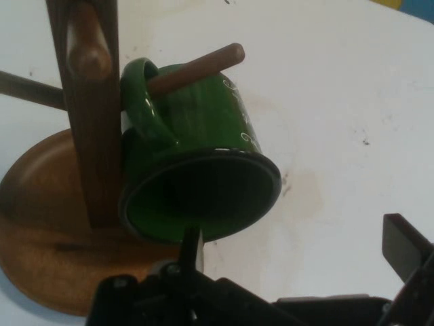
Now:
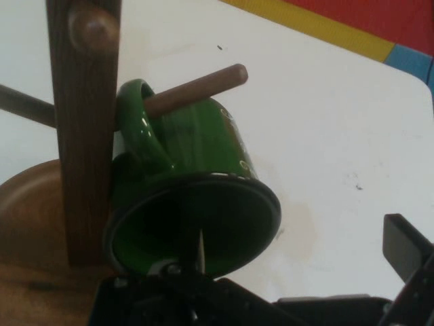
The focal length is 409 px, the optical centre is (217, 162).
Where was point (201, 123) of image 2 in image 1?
[203, 98]
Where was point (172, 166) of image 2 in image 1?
[177, 142]
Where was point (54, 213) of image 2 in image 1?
[74, 179]
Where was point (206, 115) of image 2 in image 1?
[209, 88]
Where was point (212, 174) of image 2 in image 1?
[214, 149]
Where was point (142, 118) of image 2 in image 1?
[146, 99]
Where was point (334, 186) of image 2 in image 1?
[341, 143]
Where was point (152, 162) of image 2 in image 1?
[157, 140]
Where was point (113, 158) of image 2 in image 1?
[122, 133]
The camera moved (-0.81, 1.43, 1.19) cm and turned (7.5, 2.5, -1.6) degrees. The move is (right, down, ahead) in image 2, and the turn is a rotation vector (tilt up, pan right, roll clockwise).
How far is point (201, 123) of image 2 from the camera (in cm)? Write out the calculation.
Match in image 1: (203, 98)
Lens distortion: small
Corrected for the turn = (203, 98) rotated by (-7.5, -2.5, 1.6) degrees = (186, 151)
Parallax in y = 151 − 123 = 28 px
Pixels from centre = 151 − 162 = -11 px
Depth = (focal length × move down − pixels from centre × move ahead) ÷ parallax = (409 × 1.43 − (-11) × 1.19) ÷ 28 = (584.87 − (-13.09)) ÷ 28 = 597.96 ÷ 28 = 21.4 cm
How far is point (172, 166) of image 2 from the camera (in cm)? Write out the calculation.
Match in image 1: (177, 142)
Lens distortion: small
Corrected for the turn = (177, 142) rotated by (-7.5, -2.5, 1.6) degrees = (159, 194)
Parallax in y = 194 − 166 = 28 px
Pixels from centre = 194 − 162 = 32 px
Depth = (focal length × move down − pixels from centre × move ahead) ÷ parallax = (409 × 1.43 − 32 × 1.19) ÷ 28 = (584.87 − 38.08) ÷ 28 = 546.79 ÷ 28 = 19.5 cm
